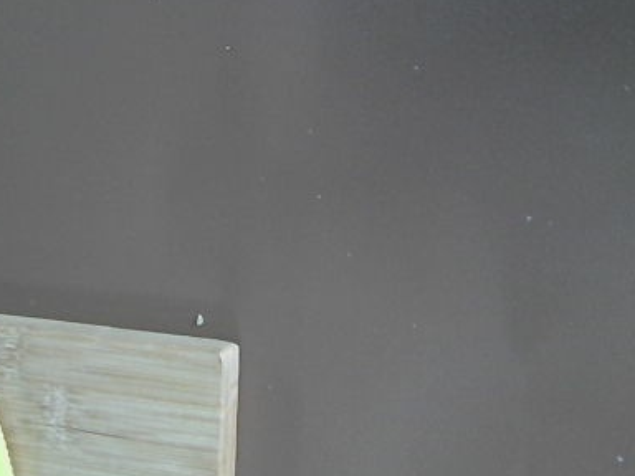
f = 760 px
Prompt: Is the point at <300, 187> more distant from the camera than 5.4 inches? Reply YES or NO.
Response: YES

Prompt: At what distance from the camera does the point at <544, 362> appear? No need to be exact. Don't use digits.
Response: ten inches

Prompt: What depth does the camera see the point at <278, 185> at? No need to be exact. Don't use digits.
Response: eleven inches

